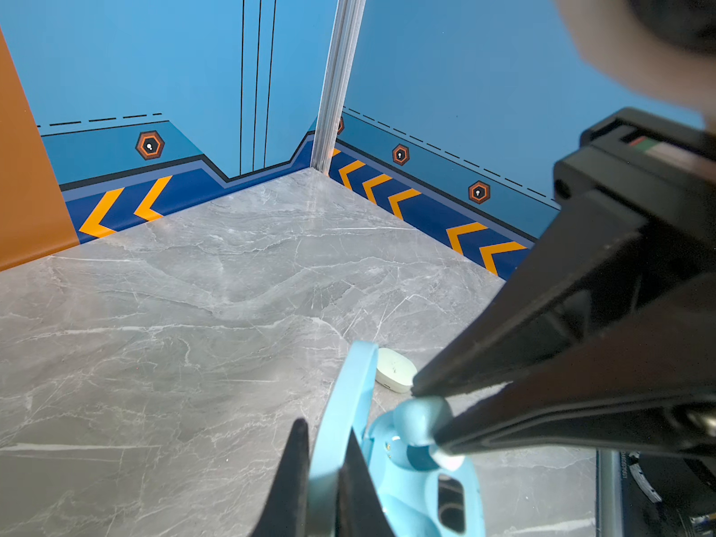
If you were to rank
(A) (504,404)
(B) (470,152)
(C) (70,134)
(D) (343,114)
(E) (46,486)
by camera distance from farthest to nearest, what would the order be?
(D) (343,114), (B) (470,152), (C) (70,134), (E) (46,486), (A) (504,404)

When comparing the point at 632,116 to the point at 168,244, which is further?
the point at 168,244

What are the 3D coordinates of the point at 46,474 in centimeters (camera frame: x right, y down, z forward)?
(-27.0, 16.7, 23.3)

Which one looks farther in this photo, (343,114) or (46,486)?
(343,114)

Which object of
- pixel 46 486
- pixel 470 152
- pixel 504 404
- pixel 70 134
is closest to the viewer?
pixel 504 404

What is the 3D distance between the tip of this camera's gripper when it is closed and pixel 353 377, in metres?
0.019

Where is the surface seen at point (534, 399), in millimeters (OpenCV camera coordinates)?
(47, 33, 89)

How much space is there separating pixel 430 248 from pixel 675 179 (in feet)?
1.918

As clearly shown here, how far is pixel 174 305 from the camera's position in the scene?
0.384 meters

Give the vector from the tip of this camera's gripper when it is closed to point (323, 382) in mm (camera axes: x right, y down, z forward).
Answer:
(-34, 84, 279)

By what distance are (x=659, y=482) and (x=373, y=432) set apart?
459 mm

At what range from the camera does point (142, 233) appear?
0.461 meters

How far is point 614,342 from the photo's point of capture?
82mm

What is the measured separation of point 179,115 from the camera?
472mm

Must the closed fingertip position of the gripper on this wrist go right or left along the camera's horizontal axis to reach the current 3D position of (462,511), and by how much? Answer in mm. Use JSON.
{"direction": "right", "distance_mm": 43}

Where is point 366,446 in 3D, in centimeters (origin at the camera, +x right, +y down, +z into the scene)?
(0.2, 6.1, 11.2)

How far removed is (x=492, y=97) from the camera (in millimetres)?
611

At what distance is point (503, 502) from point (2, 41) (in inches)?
27.77

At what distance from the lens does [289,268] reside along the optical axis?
502 mm

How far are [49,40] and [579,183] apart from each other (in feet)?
1.714

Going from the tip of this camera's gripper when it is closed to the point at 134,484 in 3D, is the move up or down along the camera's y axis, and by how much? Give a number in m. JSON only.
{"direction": "down", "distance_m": 0.131}

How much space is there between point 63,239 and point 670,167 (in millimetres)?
624

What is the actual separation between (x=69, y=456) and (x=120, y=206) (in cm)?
36.2

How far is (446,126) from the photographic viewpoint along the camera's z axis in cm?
67.0

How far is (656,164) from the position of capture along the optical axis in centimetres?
9.7

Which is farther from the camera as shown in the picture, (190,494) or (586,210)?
(190,494)

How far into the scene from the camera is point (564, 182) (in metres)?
0.114
